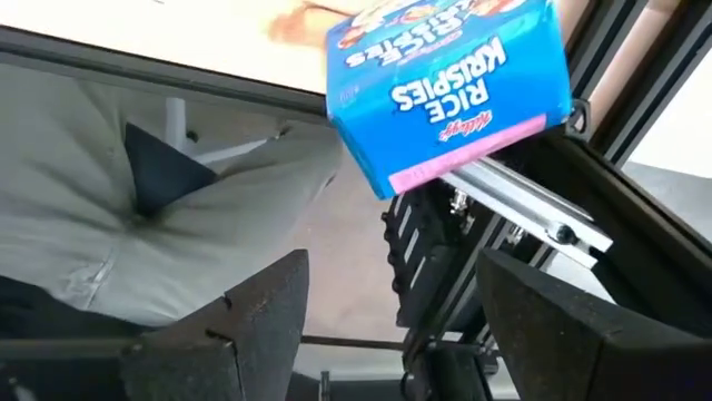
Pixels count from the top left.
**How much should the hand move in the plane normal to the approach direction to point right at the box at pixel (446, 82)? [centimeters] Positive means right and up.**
[1, 5]

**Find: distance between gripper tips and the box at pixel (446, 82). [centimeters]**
5

